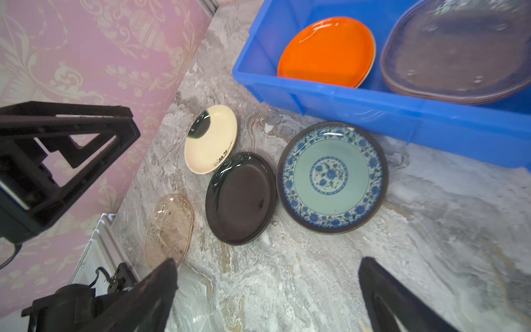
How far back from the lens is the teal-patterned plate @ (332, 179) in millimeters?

270 mm.

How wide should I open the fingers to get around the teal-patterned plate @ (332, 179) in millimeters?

148 mm.

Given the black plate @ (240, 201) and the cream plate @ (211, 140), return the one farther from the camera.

The cream plate.

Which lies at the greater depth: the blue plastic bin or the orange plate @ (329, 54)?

The orange plate.

